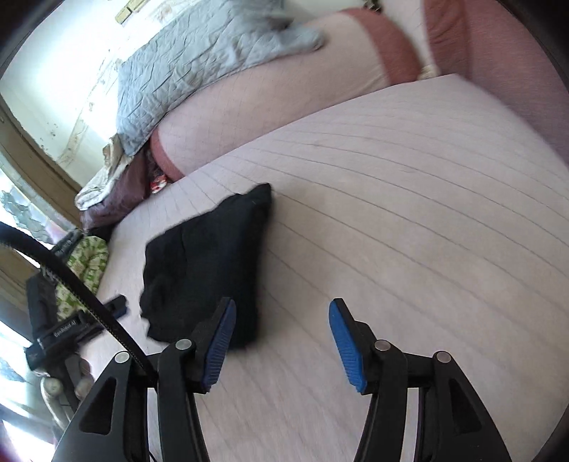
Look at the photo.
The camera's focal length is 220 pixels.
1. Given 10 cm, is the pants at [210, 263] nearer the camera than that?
No
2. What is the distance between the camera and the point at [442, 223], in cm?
16.0
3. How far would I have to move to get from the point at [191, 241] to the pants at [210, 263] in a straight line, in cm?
6.5
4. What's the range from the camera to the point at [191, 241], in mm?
253
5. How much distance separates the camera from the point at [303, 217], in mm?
252
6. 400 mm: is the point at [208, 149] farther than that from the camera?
Yes
